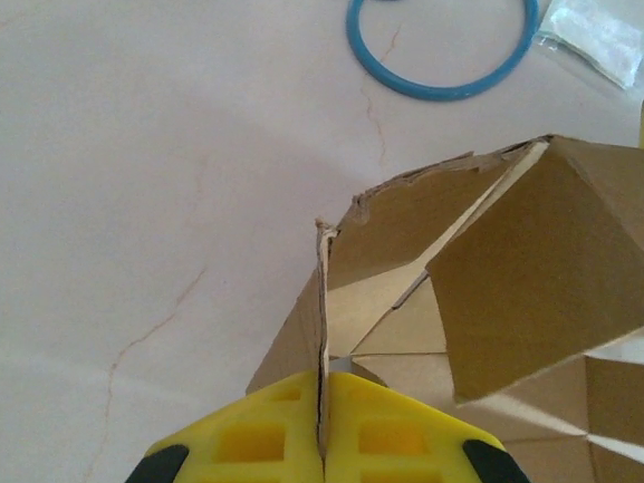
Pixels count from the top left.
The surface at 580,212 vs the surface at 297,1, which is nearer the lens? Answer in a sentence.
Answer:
When the surface at 580,212 and the surface at 297,1 are compared by distance to the camera, the closer is the surface at 580,212.
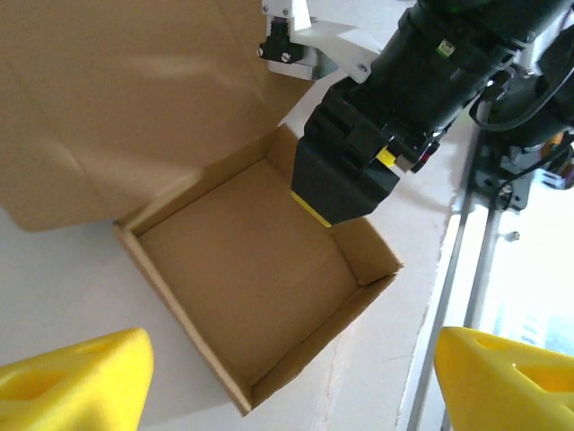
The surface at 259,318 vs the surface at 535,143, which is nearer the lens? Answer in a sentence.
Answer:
When the surface at 259,318 and the surface at 535,143 are compared by distance to the camera, the closer is the surface at 259,318.
